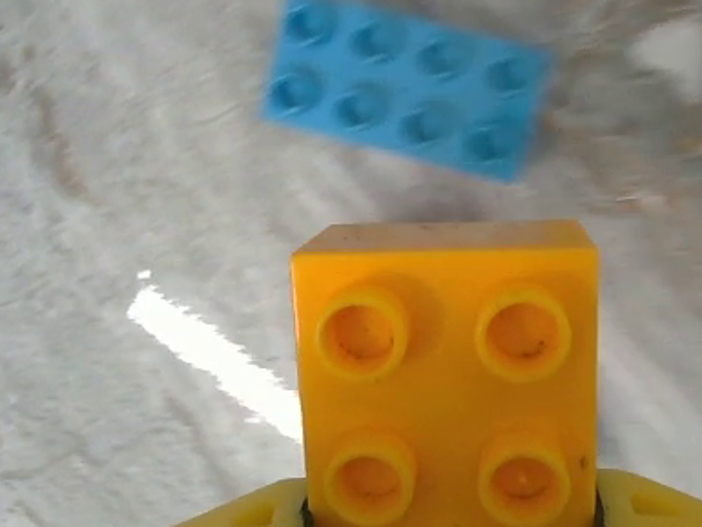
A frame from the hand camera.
Pick the farther one: the spot at (121, 323) or the spot at (677, 327).
[A] the spot at (121, 323)
[B] the spot at (677, 327)
[A] the spot at (121, 323)
camera to the spot at (334, 345) distance pls
[A] 5 in
[B] 3 in
[B] 3 in
Could you work out the distance between the spot at (121, 323) and the spot at (334, 345)?
[A] 6 in
[B] 11 in
[C] 3 in
[A] 6 in
Which one is closer to the lens, the spot at (547, 228) or the spot at (66, 15), in this image?
[A] the spot at (547, 228)
[B] the spot at (66, 15)
[A] the spot at (547, 228)
the depth at the spot at (183, 101)?
[A] 12 in
[B] 5 in
[C] 8 in
[D] 17 in
[C] 8 in
Please estimate how far the spot at (66, 15) lies from the spot at (407, 392).
[A] 27 in
[B] 3 in
[C] 7 in
[D] 13 in
[C] 7 in
Is the camera more than 7 in away from the spot at (407, 392)?
[A] Yes
[B] No
[B] No
Length of the straight line joining the spot at (547, 228) and the spot at (677, 327)?
[A] 4 in
[B] 9 in
[C] 3 in
[D] 6 in
[A] 4 in
